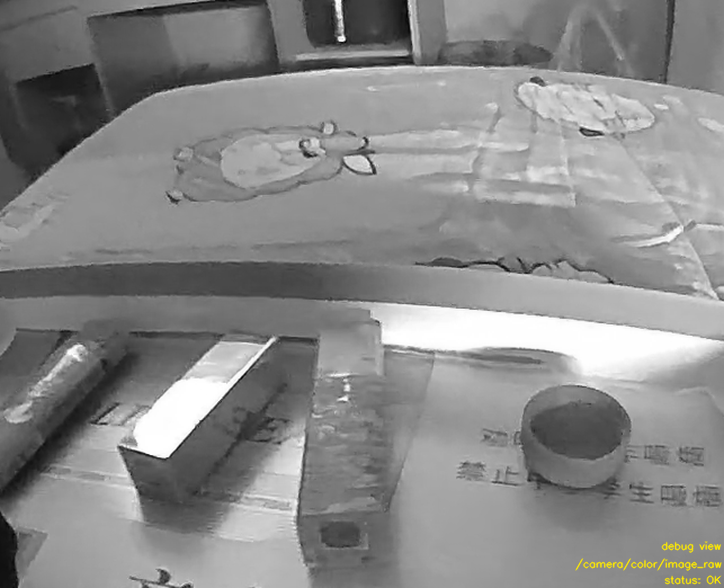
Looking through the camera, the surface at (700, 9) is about 44.4 inches away.
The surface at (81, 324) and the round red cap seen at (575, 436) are 7.4 inches apart.
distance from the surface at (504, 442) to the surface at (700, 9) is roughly 49.7 inches
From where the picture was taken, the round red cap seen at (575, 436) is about 7.0 inches away.
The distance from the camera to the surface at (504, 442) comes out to 7.5 inches.
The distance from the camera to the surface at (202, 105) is 20.0 inches.
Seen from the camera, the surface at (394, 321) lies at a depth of 8.7 inches.
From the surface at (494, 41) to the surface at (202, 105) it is 62.1 inches.
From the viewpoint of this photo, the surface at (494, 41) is 74.2 inches away.
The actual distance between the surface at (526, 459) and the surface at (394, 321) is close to 2.5 inches.
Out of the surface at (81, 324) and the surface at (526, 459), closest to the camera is the surface at (526, 459).
